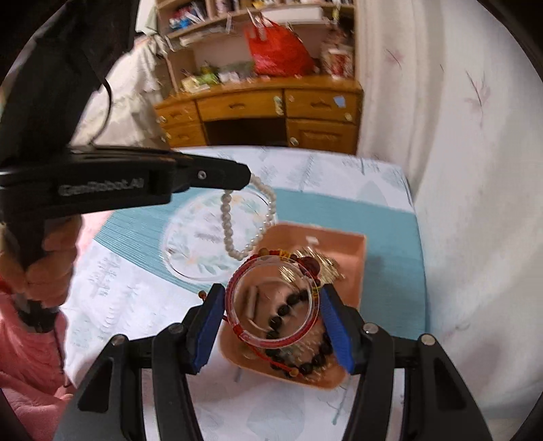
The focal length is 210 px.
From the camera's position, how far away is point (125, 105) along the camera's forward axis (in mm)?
930

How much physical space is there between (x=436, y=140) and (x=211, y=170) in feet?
0.988

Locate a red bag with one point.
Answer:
(278, 51)

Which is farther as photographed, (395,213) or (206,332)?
(395,213)

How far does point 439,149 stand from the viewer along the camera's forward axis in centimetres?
20.0

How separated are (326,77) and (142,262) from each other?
3.695ft

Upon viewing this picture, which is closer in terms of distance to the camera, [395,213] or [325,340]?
[325,340]

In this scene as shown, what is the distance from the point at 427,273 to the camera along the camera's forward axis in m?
0.235

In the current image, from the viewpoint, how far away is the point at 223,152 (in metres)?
0.493

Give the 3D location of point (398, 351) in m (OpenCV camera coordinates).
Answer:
(0.051, 0.047, 0.063)

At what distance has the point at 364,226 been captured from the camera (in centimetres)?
30.1

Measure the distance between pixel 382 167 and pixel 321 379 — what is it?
16.30 inches

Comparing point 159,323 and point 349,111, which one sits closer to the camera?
point 159,323

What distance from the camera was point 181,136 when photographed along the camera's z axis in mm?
1105

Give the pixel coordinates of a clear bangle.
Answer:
(272, 302)

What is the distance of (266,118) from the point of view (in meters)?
0.960

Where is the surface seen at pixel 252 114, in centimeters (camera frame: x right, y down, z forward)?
(-10.1, -58.9, 90.4)

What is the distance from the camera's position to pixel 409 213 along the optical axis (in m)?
0.307

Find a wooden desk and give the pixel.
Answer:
(258,105)

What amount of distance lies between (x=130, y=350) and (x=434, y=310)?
34.1cm

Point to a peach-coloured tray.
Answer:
[356,258]
